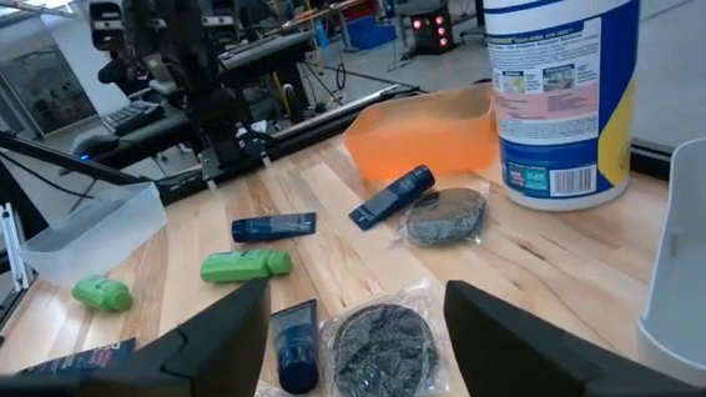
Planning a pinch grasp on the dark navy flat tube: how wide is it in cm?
Somewhere near 3 centimetres.
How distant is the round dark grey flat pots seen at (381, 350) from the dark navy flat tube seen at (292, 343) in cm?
They're about 7 centimetres apart.
